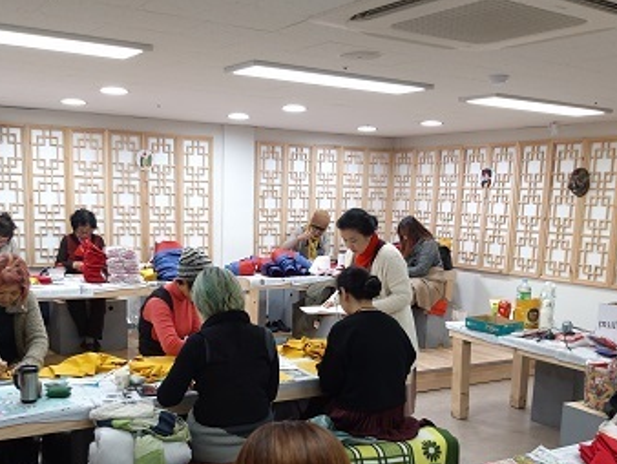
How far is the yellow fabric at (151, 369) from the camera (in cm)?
359.8
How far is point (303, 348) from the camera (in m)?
4.211
